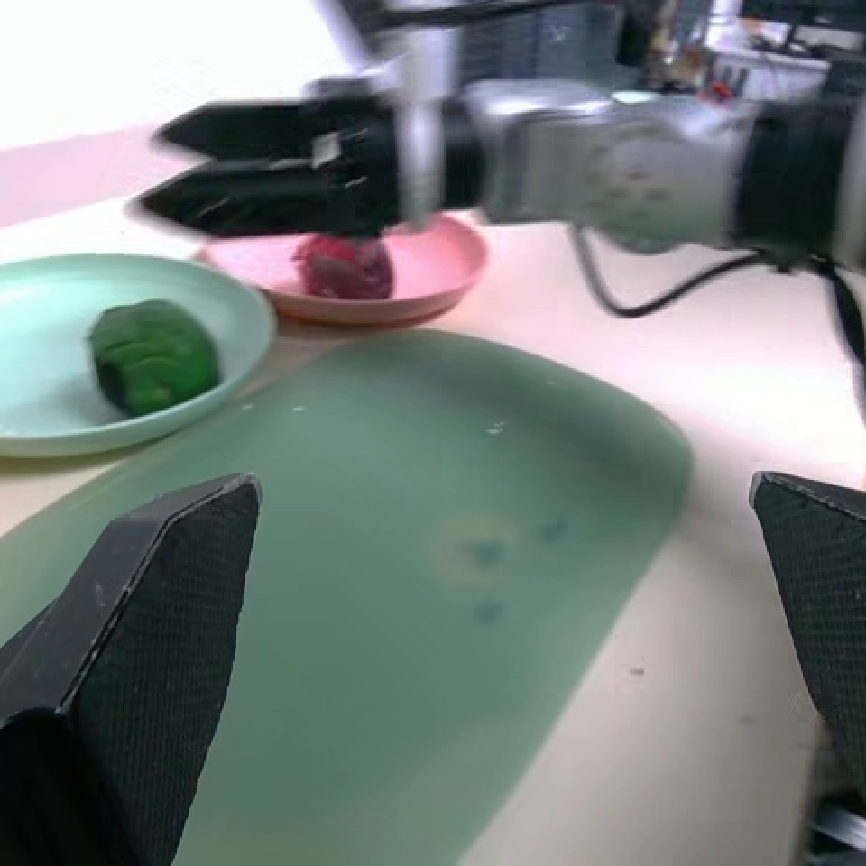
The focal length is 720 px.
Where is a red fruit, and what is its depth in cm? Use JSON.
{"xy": [345, 269], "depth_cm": 41.3}
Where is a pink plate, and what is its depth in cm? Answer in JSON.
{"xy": [446, 273], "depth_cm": 49.7}
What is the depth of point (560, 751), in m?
0.216
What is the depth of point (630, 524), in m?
0.304
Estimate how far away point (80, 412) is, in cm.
33.5
